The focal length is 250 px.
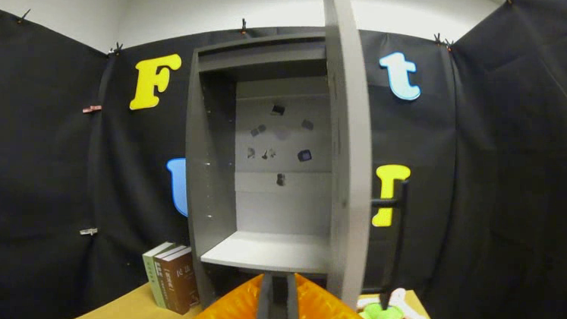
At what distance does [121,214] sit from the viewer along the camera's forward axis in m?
0.980

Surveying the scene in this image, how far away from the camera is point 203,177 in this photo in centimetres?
61.8

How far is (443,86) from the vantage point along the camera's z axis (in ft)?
3.188

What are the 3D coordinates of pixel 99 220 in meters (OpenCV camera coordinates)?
(-0.872, 0.319, 0.909)

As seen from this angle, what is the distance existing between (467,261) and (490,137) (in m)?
0.642

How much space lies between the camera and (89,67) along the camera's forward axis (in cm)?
88.5

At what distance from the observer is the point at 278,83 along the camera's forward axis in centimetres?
82.3

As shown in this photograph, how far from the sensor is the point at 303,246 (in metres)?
0.665

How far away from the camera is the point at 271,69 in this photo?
0.679 meters

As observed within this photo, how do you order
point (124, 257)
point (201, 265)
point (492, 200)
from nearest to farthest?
point (201, 265), point (492, 200), point (124, 257)

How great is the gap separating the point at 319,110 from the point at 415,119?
20.01 inches

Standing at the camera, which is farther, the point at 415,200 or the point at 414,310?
the point at 415,200

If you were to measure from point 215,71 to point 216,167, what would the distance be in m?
0.315

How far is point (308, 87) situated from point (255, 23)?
2.116 ft

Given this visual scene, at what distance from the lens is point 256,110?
2.754ft

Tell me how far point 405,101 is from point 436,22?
0.696m

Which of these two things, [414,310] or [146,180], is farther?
[146,180]

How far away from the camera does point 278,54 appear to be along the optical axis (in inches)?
23.38

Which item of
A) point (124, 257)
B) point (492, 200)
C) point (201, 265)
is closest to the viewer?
point (201, 265)

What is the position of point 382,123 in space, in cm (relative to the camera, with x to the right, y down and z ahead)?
(42.6, -18.2, 100.9)

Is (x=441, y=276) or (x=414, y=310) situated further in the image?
(x=441, y=276)

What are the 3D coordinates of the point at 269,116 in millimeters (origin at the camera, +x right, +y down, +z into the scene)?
(-49, -167, 831)

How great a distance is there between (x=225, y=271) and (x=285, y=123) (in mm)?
582
